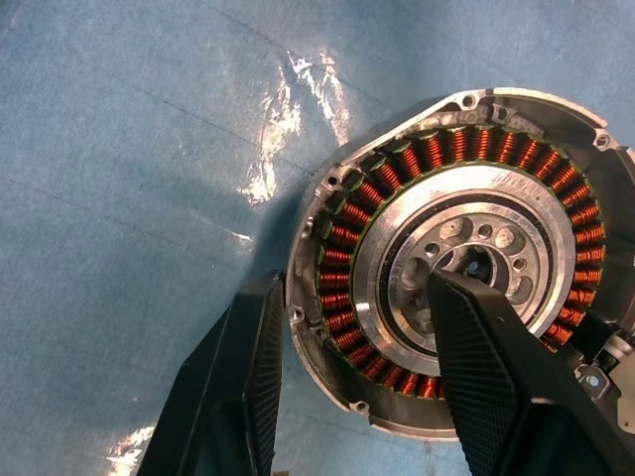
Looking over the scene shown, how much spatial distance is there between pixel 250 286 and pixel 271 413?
0.028 meters

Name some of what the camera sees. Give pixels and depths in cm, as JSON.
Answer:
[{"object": "housing", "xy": [450, 264], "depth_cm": 10.5}]

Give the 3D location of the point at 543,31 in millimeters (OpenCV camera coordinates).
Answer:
(90, -81, 148)

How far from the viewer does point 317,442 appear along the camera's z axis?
12.7cm

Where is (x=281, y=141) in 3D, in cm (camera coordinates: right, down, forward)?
(-1.0, -3.0, 11.8)

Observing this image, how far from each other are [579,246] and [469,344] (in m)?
0.056

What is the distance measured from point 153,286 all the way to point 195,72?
6.2 cm

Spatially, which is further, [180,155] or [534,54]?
[534,54]

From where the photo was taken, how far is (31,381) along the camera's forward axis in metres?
0.102

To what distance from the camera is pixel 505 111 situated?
0.098 metres

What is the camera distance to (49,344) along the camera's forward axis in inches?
4.04

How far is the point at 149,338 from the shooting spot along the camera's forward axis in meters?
0.110

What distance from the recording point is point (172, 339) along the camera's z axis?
0.112 m

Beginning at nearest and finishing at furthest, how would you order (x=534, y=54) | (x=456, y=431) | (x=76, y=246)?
1. (x=456, y=431)
2. (x=76, y=246)
3. (x=534, y=54)

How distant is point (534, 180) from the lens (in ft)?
0.321

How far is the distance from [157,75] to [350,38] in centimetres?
6.0

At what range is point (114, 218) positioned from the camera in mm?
106

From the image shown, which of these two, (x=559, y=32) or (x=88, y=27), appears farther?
(x=559, y=32)
